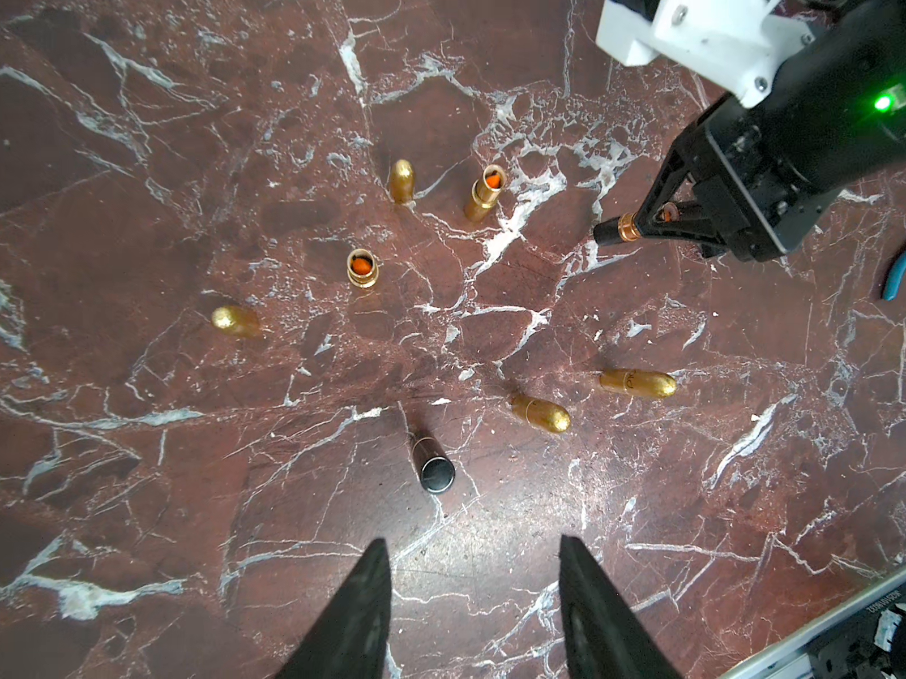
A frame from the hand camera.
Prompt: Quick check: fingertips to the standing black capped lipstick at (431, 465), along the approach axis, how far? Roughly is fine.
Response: About 9 cm

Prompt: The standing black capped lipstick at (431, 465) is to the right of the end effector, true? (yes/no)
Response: No

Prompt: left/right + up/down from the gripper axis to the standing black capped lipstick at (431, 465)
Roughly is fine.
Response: Left by 2 cm, down by 6 cm

